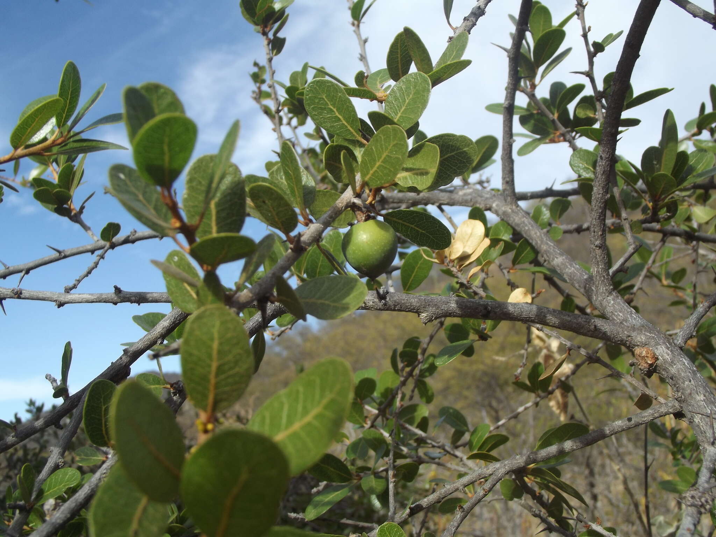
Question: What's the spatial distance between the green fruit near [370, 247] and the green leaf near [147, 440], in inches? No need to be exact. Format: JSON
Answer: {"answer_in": 4}

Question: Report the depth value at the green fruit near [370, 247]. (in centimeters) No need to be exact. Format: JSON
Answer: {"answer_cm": 21}

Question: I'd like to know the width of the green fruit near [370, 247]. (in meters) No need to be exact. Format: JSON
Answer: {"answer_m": 0.02}

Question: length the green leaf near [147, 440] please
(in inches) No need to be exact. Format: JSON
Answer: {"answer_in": 1}

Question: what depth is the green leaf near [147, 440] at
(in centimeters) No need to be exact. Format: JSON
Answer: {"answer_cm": 12}

